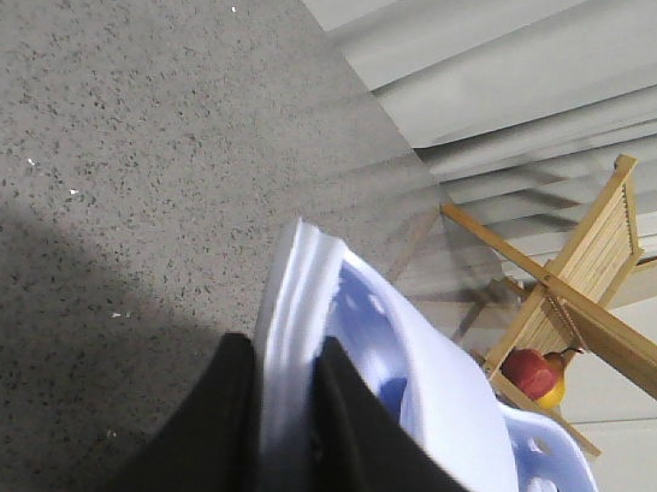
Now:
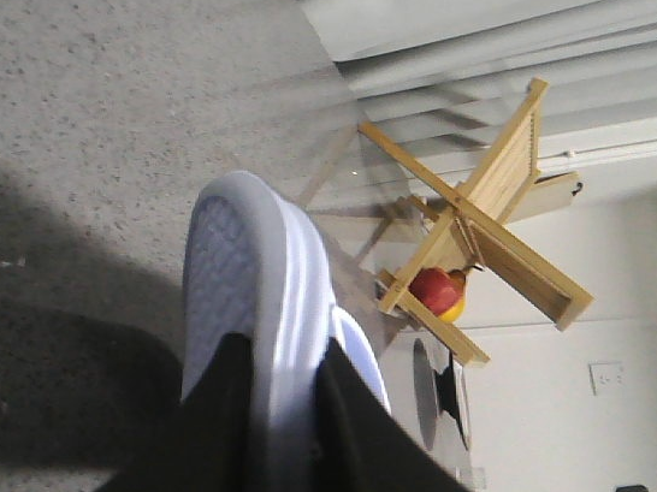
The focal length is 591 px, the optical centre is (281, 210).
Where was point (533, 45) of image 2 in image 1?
[617, 125]
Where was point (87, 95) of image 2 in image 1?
[185, 182]
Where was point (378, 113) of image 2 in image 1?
[462, 196]
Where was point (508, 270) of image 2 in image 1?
[611, 355]
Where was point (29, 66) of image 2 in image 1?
[143, 160]
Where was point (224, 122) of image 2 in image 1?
[303, 203]
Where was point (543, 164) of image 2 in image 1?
[645, 243]
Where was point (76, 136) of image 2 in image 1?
[176, 214]
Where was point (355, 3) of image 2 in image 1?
[431, 94]
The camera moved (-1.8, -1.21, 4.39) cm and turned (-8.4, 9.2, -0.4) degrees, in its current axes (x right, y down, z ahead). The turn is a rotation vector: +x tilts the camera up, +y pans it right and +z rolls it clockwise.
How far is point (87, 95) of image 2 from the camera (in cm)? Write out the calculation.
Same point in image 1: (185, 182)
Lens distortion: small
Corrected for the turn = (185, 182) rotated by (8.4, -9.2, 0.4) degrees = (82, 90)
Disparity in x = 82 - 87 = -5 px, too small to triangulate
Estimated depth ≈ 29.1 cm
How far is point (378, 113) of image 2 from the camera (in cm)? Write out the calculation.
Same point in image 1: (462, 196)
Lens distortion: small
Corrected for the turn = (462, 196) rotated by (8.4, -9.2, 0.4) degrees = (364, 111)
Disparity in x = 364 - 378 = -14 px
Pixels from centre = 364 - 281 = 83 px
Depth = (focal length × move right - pixels from centre × move ahead) / disparity = (591 × (-1.8) - 83 × 4.39) / (-14) = (-1063.8 - 364.37) / (-14) = -1428.17 / (-14) = 102.0 cm
